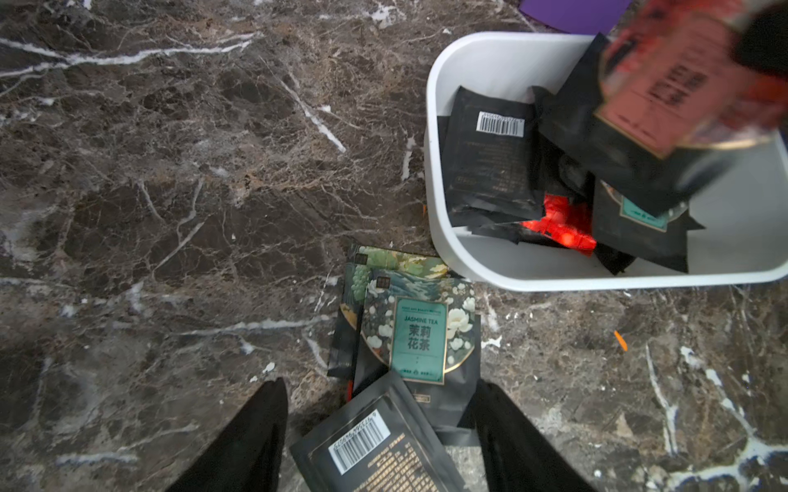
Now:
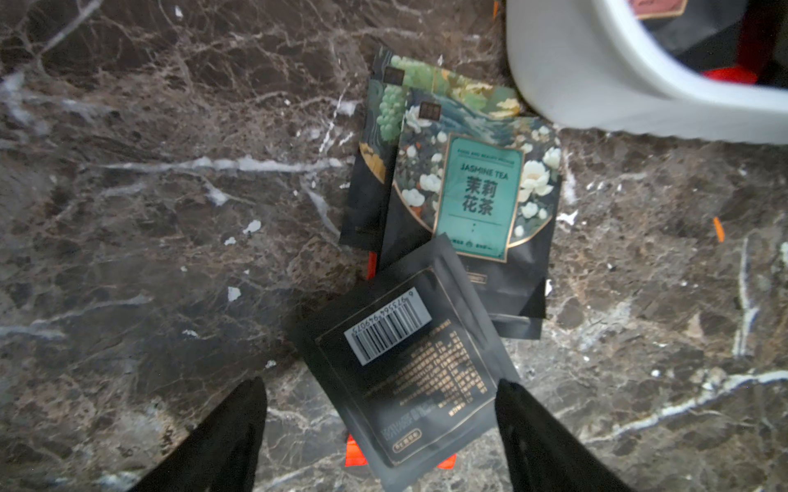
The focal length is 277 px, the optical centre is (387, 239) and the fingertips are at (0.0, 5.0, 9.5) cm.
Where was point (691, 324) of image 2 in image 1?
[619, 424]
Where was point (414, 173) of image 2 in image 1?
[374, 324]
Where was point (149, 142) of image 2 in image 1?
[208, 315]
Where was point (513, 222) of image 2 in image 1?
[445, 353]
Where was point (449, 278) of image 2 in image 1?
[401, 401]
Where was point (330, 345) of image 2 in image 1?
[318, 459]
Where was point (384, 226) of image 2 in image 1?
[356, 363]
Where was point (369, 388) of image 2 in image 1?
out of view
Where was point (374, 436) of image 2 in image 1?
out of view
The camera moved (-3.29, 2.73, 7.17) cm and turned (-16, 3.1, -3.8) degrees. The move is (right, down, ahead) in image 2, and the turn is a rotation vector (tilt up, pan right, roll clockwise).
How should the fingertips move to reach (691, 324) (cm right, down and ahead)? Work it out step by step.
Match in image 1: (619, 424)
Lens distortion: small
Without the rotation = (619, 424) rotated by (16, -3.1, 3.8) degrees = (559, 335)
Parallax in x = 559 - 691 = -132 px
Pixels from centre = 559 - 387 = 172 px
Depth = (focal length × move right - pixels from centre × move ahead) / parallax = (277 × (-3.29) - 172 × 7.17) / (-132) = (-911.33 - 1233.24) / (-132) = -2144.57 / (-132) = 16.2 cm
Right of the camera ≈ 17.9 cm
Down from the camera ≈ 4.7 cm
Offset = (right, down, depth) - fingertips = (17.9, 4.7, 16.2) - (0.0, 5.0, 9.5) = (17.9, -0.3, 6.7) cm
Would closing now pinch that exact spot? no
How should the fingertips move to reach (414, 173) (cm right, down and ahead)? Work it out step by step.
Match in image 1: (374, 324)
Lens distortion: small, but non-square pixels can throw off triangulation
Estimated depth ≈ 12.2 cm
Right of the camera ≈ 1.2 cm
Down from the camera ≈ -2.7 cm
Offset = (right, down, depth) - fingertips = (1.2, -2.7, 12.2) - (0.0, 5.0, 9.5) = (1.2, -7.7, 2.7) cm
Would closing now pinch that exact spot? no
